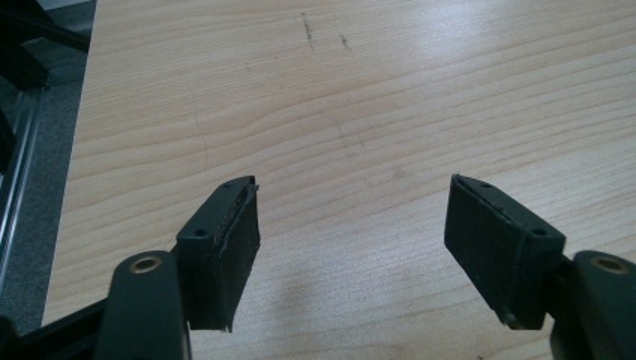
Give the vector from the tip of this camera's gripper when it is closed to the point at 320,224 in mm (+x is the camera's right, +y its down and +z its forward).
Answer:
(-9, 13, 36)

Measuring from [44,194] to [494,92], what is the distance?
3.610 feet

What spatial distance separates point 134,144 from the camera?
0.181 m

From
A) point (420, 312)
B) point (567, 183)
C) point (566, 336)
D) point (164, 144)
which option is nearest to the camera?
point (566, 336)

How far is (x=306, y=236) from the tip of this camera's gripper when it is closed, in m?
0.041

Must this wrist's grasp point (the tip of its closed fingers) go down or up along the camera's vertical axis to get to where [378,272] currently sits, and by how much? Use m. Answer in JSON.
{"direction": "down", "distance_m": 0.031}

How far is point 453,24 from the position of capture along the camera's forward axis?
0.209m

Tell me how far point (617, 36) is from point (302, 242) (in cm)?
22.2

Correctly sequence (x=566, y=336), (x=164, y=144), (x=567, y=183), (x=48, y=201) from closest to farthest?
(x=566, y=336) → (x=567, y=183) → (x=164, y=144) → (x=48, y=201)

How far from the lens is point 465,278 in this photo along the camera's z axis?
133 millimetres

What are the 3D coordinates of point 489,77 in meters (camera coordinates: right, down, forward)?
(0.098, -0.059, 0.185)

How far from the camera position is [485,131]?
0.551 feet

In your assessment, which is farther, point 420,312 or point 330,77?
point 330,77

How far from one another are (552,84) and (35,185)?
3.825ft

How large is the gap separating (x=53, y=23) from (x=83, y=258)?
1.215 m

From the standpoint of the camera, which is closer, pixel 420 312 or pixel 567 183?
pixel 420 312

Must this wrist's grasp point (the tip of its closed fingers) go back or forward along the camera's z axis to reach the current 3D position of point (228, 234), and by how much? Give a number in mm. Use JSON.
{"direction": "back", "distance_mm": 37}

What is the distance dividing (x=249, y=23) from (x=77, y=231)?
0.544ft

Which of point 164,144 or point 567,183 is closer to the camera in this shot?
point 567,183

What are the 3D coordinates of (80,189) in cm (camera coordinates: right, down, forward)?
(-12.4, 0.5, 16.9)

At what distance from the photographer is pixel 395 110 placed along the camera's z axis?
0.587 feet

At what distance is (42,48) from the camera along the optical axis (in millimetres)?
1191

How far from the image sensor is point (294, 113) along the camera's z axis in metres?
0.183

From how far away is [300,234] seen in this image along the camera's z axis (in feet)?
0.486

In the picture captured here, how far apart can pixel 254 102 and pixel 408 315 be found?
13.7cm

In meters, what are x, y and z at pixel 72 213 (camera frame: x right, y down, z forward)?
(-0.123, 0.017, 0.162)

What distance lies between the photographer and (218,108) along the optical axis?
0.620 ft
